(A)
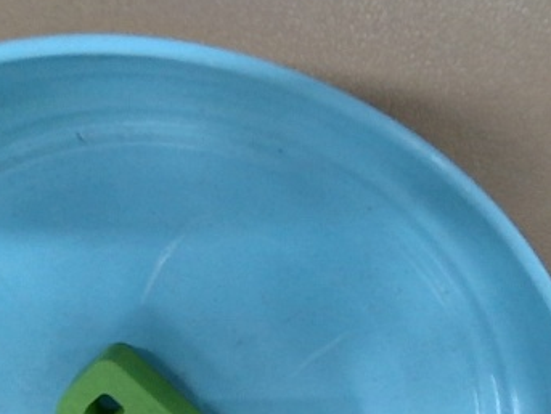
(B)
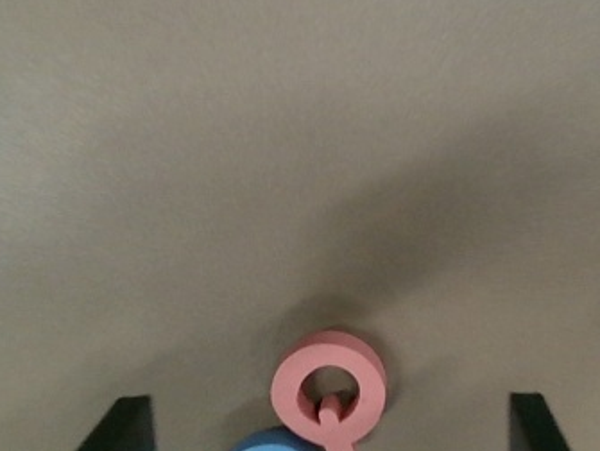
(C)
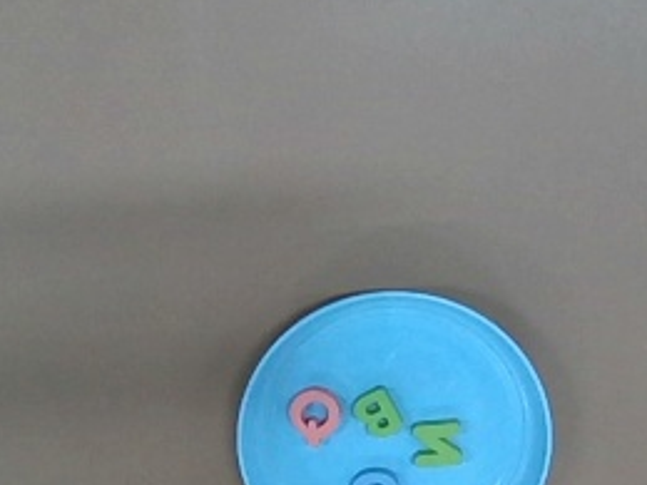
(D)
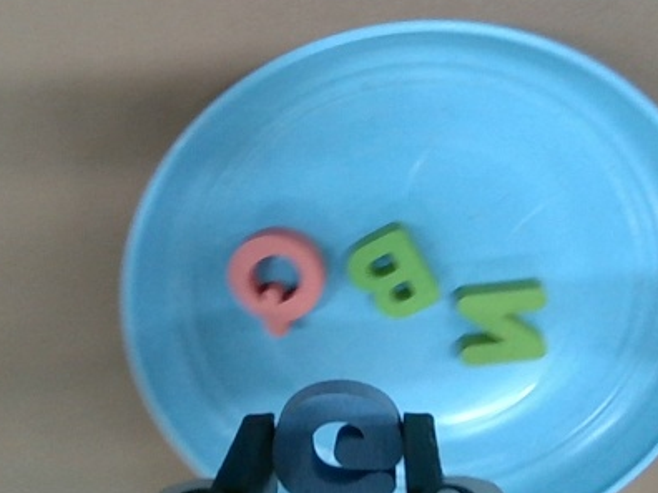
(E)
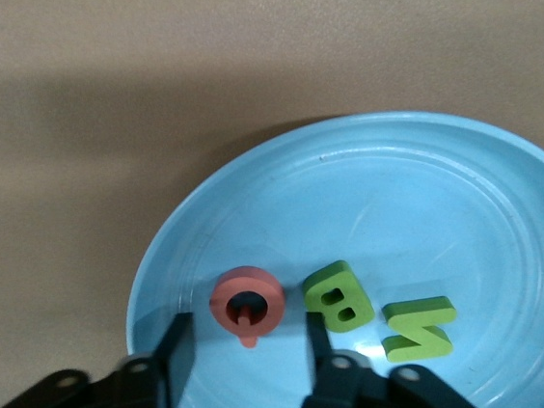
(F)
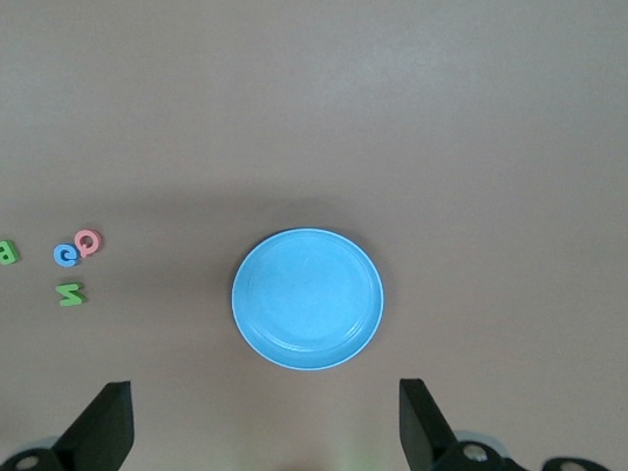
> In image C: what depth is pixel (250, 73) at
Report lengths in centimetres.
58.4
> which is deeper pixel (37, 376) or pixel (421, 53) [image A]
pixel (37, 376)
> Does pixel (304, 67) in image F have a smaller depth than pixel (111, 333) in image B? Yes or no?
no
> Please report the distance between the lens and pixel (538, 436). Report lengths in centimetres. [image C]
59.9
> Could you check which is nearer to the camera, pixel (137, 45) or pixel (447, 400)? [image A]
pixel (137, 45)
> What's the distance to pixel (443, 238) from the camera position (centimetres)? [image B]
19.5
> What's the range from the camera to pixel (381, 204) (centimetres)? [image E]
15.3
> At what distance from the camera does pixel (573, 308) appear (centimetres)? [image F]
62.4
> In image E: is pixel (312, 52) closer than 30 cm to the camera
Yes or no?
yes
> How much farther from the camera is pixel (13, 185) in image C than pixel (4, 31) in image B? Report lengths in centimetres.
41.2
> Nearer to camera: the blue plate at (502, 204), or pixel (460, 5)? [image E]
pixel (460, 5)
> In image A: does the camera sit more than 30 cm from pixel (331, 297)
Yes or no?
no
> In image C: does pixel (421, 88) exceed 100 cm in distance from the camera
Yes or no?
no
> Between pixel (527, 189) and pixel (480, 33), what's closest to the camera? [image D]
pixel (480, 33)
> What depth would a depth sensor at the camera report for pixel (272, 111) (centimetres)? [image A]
12.1
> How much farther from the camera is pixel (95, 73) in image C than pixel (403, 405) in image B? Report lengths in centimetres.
37.8
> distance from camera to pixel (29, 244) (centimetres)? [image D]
23.5
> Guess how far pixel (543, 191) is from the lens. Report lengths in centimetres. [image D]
21.2
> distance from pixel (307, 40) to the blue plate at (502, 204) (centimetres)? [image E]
10.3
